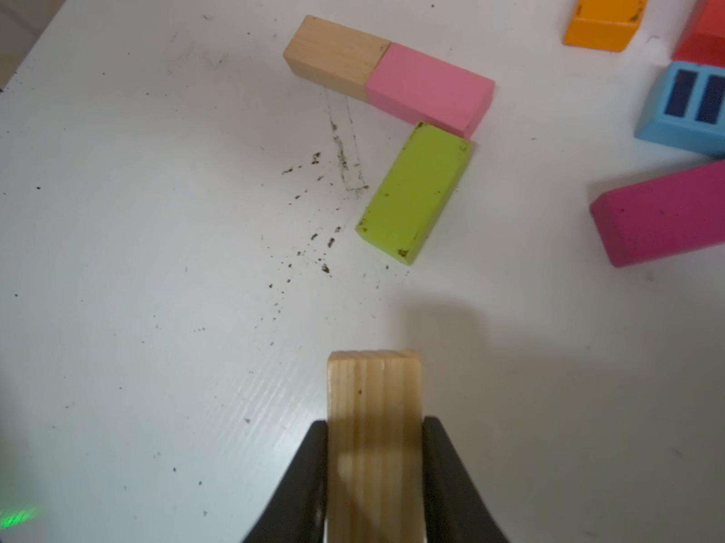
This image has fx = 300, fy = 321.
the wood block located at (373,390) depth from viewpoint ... 0.084 meters.
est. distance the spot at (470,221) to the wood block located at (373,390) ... 0.099 meters.
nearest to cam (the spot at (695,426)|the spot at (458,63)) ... The spot at (695,426).
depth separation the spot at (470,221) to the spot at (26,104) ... 0.108 meters.
